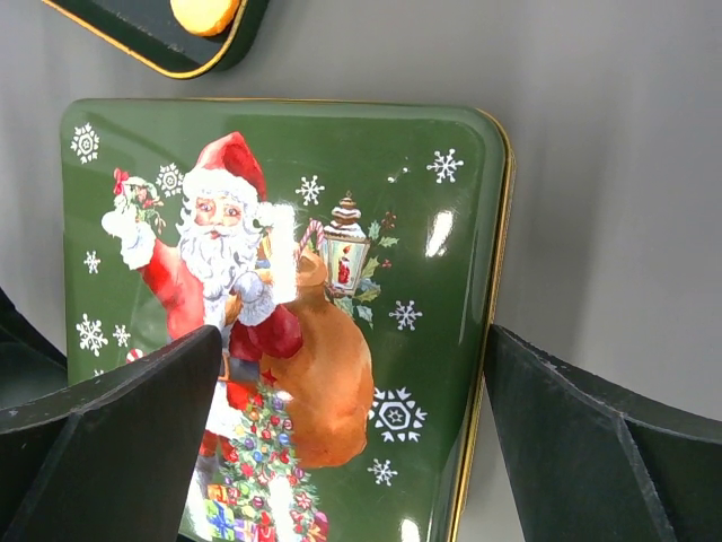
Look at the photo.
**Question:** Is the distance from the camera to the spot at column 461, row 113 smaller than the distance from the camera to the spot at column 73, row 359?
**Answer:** Yep

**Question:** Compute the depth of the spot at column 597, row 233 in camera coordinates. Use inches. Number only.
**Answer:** 6.3

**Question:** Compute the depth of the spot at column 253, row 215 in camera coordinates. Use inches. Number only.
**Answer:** 5.6

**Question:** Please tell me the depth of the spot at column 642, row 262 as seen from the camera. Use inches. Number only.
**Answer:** 6.1

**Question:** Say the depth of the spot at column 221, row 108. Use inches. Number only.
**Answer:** 5.7

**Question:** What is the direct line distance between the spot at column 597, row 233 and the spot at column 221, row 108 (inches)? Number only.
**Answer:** 5.4

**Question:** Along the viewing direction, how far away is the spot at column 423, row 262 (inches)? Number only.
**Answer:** 5.0

